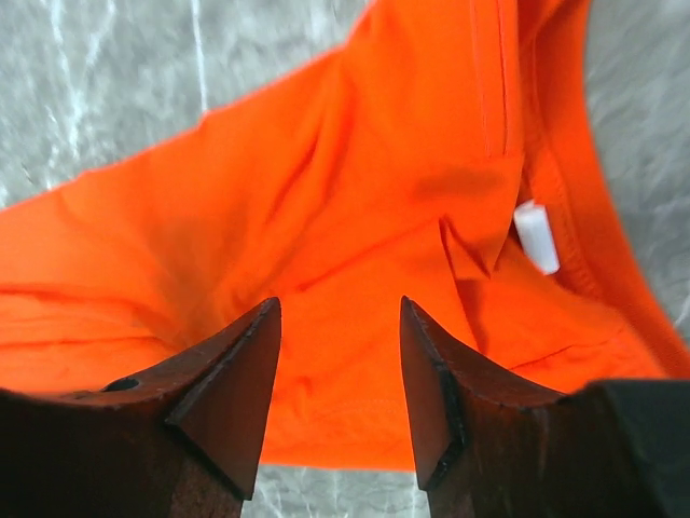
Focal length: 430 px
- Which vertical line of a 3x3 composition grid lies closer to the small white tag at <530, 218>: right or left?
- right
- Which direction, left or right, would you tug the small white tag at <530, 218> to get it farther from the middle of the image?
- right
